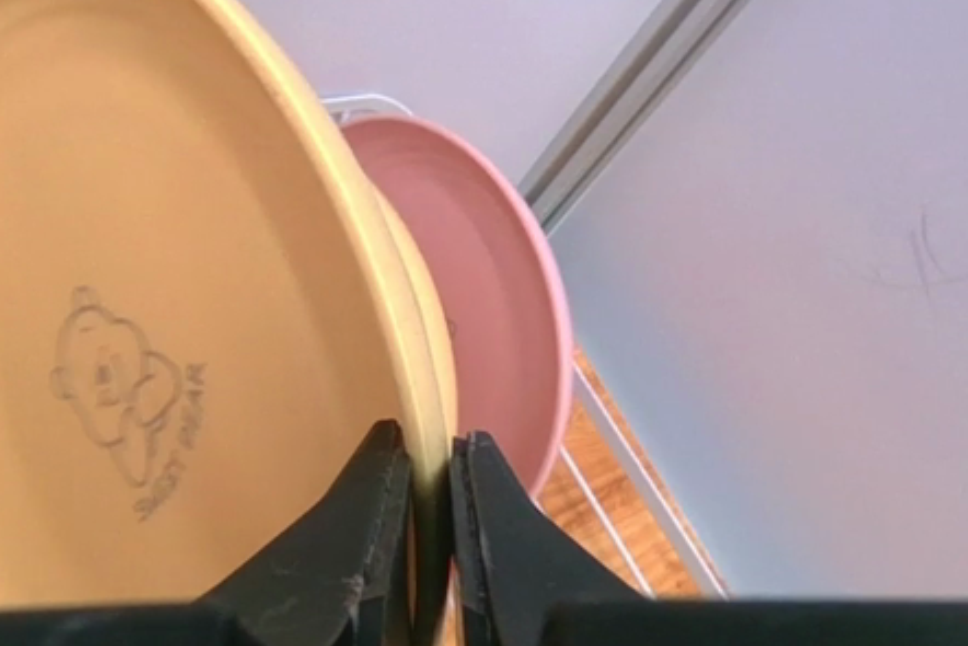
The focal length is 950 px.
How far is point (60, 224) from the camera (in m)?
0.192
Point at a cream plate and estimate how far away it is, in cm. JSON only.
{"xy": [62, 257], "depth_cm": 19.3}
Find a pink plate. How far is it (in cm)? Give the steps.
Location: (491, 287)
Endpoints: (418, 118), (553, 463)
Apparent span = sqrt((553 - 418)^2 + (463 - 118)^2) = 370 px
Real span ≈ 15.1 cm
Depth = focal length * real span / apparent span = 950 * 15.1 / 370 = 38.8 cm
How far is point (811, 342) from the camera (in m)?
0.557
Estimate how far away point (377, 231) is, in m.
0.127
